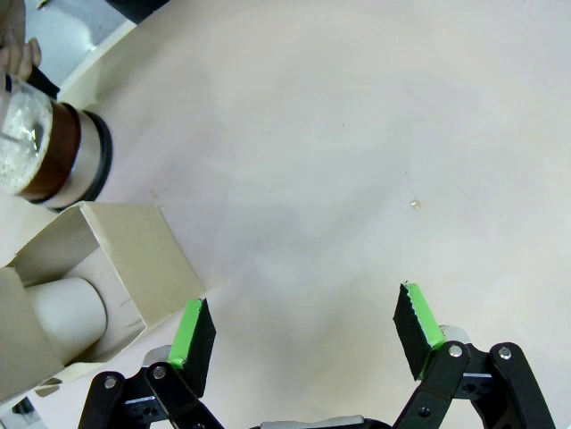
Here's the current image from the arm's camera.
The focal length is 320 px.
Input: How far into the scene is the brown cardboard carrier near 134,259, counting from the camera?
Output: Approximately 7.3 in.
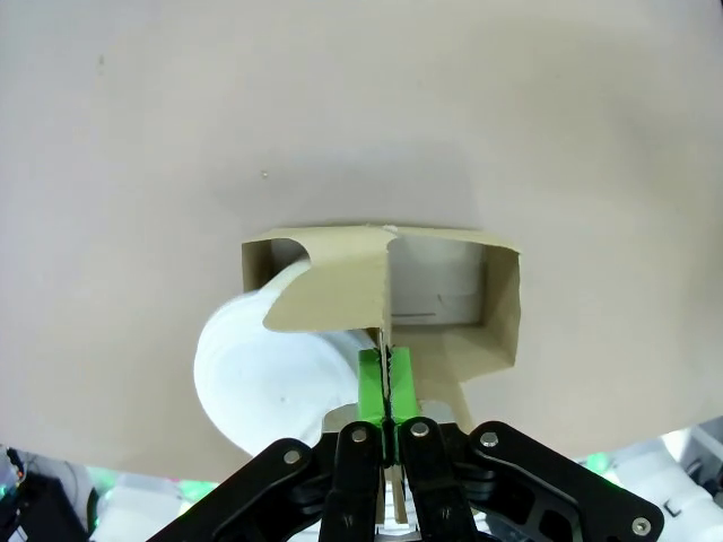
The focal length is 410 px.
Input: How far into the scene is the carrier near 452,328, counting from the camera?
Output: Approximately 13.7 in.
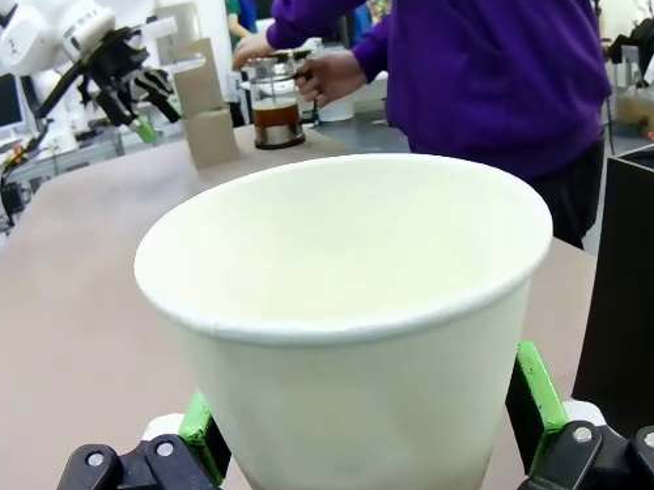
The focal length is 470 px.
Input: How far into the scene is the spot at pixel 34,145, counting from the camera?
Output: Approximately 89.1 in.
